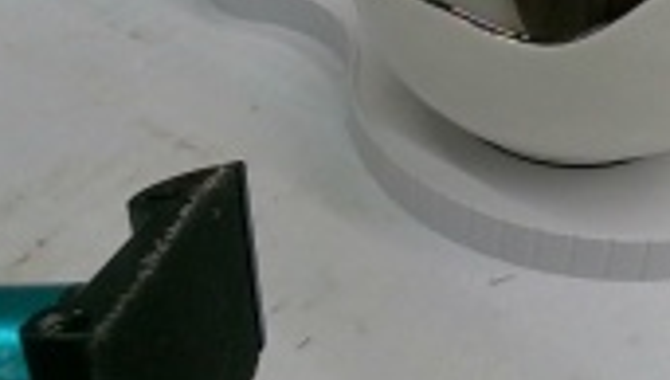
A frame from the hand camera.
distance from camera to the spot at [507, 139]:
0.23 metres
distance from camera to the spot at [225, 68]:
0.32 metres
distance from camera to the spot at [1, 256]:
0.25 metres
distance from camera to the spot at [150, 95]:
0.31 metres
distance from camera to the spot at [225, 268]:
0.10 metres
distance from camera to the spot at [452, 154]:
0.25 metres
